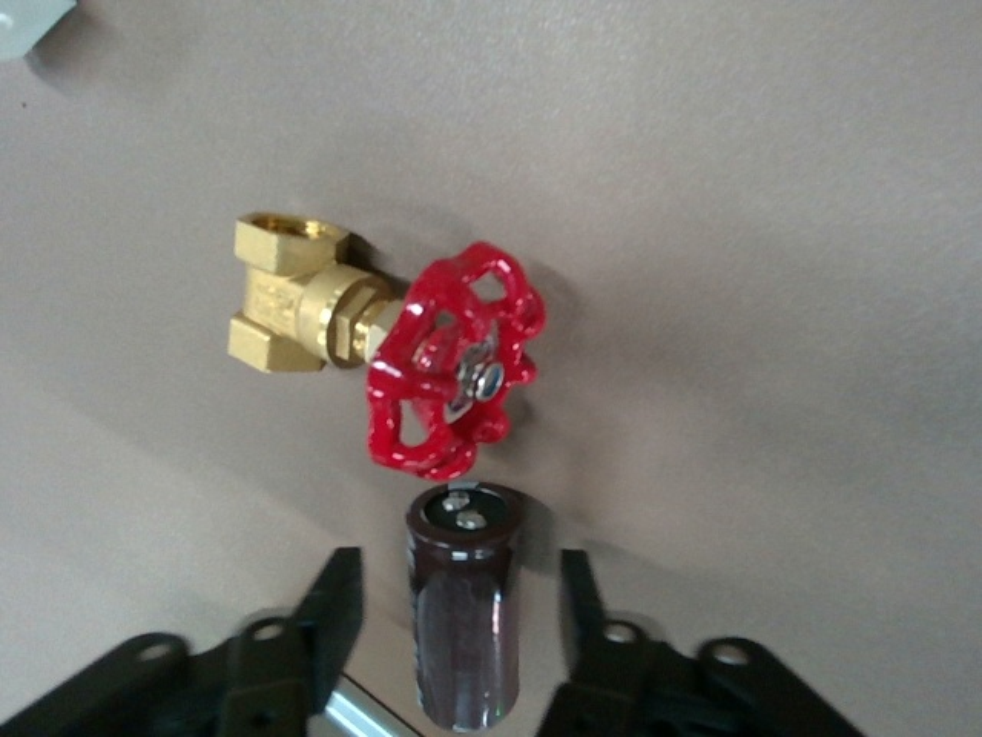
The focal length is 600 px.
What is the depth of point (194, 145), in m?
0.154
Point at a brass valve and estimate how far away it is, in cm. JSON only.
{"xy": [390, 346], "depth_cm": 10.6}
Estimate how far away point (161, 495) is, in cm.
19.8
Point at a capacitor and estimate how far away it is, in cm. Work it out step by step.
Pixel: (459, 616)
Opposite edges: (412, 605), (516, 608)
Apparent size = sqrt((516 - 412)^2 + (608 - 605)^2) = 104 px
Real size ≈ 2.7 cm
Depth = focal length * real size / apparent size = 600 * 2.7 / 104 = 15.6 cm
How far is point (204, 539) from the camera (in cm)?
20.0
